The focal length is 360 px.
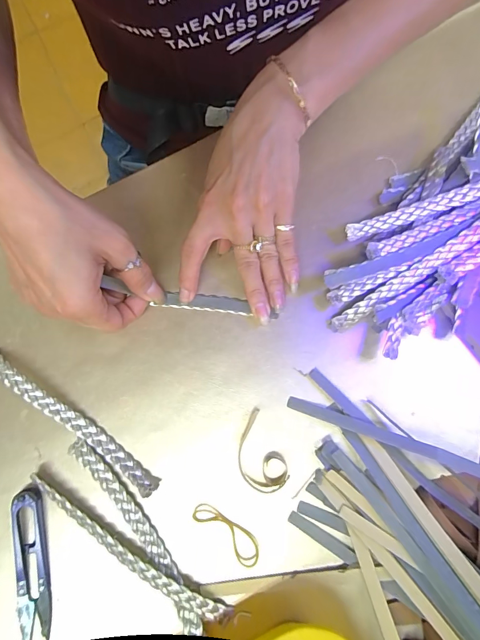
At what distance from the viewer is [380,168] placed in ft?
0.993

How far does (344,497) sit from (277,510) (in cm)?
4.9

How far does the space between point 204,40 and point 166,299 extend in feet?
0.575

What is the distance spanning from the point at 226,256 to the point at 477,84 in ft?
0.890

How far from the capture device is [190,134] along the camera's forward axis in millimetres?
340

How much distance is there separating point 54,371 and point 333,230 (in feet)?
0.827

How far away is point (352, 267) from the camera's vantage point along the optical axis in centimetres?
25.9

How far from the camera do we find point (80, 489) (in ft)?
0.901

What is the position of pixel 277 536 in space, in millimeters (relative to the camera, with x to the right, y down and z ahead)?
(27, 156, 257)

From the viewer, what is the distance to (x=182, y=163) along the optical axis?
1.016ft

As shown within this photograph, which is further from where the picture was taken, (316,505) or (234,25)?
(316,505)

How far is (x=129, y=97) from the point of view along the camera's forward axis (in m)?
0.339

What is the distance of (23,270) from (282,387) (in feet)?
0.641

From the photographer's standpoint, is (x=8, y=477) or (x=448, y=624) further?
(x=8, y=477)

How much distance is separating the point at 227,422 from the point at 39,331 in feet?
0.546

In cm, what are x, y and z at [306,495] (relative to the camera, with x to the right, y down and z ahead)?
(4.9, 12.9, 26.2)

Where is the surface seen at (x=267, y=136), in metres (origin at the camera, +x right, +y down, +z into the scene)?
(0.018, -0.125, 0.242)

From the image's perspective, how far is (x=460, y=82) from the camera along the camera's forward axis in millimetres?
312

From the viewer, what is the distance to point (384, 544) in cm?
24.6

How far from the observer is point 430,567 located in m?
0.234

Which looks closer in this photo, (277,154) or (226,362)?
(277,154)
